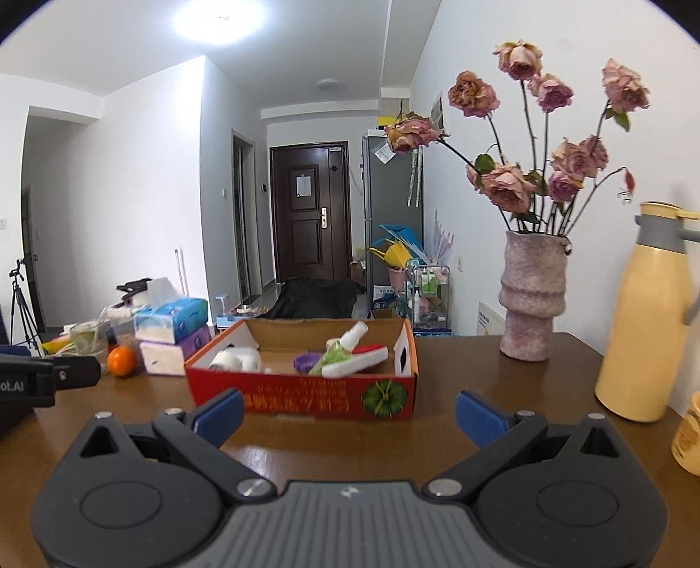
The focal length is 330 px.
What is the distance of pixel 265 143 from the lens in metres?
4.202

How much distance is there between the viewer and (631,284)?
12.82 inches

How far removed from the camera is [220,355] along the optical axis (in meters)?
0.419

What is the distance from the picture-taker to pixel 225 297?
2.979 m

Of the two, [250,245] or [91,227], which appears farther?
[250,245]

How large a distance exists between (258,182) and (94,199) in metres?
2.173

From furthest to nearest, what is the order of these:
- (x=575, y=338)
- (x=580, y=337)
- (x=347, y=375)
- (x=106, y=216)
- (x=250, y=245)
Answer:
(x=250, y=245) > (x=106, y=216) > (x=580, y=337) > (x=575, y=338) > (x=347, y=375)

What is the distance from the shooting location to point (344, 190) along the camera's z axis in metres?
4.460

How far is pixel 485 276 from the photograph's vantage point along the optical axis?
146.7 centimetres

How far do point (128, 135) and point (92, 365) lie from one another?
11.165 ft

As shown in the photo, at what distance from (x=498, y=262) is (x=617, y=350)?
3.297 feet

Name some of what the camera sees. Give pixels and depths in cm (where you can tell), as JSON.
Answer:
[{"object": "small spray bottle", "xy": [346, 343], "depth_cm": 45.1}, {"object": "cream thermos", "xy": [648, 315]}]

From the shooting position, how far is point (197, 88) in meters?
2.146

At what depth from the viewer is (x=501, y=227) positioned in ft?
4.054

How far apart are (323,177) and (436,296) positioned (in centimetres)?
319.2

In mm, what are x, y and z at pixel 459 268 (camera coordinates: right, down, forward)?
(650, -287, 1874)

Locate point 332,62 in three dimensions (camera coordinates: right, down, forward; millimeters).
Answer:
(-198, -2623, 2612)

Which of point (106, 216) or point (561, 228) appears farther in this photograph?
point (106, 216)
